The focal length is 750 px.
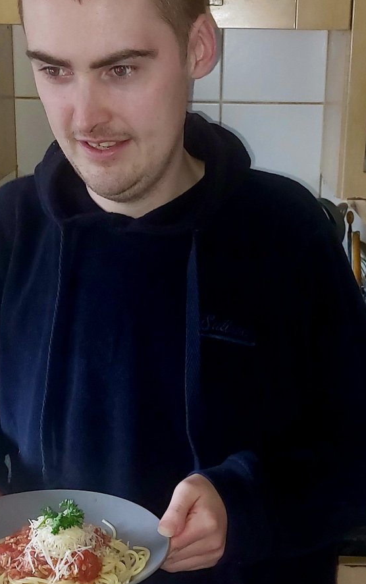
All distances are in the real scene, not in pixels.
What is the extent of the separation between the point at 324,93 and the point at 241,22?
42cm

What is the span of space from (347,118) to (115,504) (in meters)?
0.72

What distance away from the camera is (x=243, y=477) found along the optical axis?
33.9 inches

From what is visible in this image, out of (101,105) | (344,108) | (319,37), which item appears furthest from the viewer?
(319,37)

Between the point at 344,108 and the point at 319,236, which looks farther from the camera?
the point at 344,108

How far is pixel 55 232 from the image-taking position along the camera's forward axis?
0.97 m

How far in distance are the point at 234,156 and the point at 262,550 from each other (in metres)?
0.48

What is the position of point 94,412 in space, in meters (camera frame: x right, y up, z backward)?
(-0.11, -0.15, -0.93)

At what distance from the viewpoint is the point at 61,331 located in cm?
94

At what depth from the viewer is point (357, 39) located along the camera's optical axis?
1.18 m

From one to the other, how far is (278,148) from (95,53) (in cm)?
84

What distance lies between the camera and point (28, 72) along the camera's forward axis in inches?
61.1

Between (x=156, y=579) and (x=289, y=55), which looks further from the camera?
(x=289, y=55)

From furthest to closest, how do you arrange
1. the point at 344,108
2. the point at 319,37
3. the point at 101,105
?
the point at 319,37 → the point at 344,108 → the point at 101,105

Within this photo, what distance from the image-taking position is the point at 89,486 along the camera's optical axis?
0.95 metres

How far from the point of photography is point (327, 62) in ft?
4.98

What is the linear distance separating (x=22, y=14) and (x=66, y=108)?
131 mm

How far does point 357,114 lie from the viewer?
1215mm

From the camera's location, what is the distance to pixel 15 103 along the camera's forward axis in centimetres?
158

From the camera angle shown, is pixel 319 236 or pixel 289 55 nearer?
pixel 319 236

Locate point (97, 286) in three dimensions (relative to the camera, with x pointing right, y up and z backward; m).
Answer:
(-0.11, 0.01, -0.94)

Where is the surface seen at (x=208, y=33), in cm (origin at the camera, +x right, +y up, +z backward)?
(3, 31, -91)

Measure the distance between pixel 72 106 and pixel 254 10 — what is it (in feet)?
1.56
